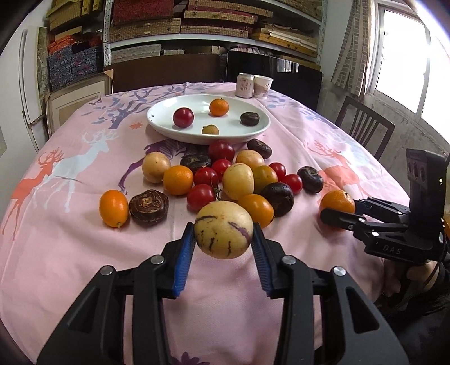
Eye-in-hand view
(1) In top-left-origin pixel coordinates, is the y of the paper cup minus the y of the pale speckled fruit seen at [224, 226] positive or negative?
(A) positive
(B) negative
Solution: B
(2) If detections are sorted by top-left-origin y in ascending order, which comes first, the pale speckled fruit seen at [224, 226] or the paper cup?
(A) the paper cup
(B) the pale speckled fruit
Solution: A
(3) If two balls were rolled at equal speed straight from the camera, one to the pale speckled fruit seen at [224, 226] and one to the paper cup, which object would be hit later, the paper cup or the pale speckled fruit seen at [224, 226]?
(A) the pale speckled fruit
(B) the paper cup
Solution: B
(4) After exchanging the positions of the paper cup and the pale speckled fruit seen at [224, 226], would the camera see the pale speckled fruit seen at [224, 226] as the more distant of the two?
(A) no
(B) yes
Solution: B
